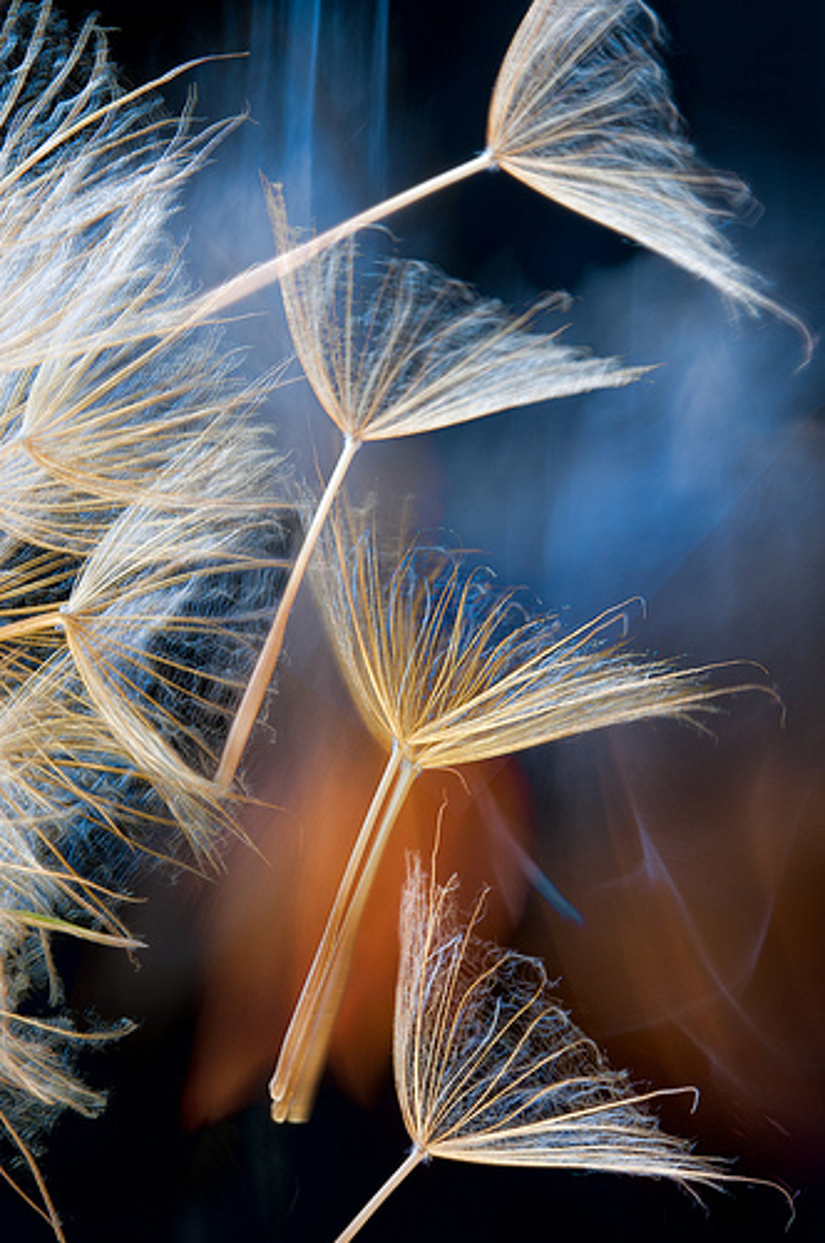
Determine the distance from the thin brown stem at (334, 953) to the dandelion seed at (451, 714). 0.014m
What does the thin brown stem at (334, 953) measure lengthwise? 0.020m
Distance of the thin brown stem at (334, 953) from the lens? 0.079m
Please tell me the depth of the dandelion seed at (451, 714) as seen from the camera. 0.078m
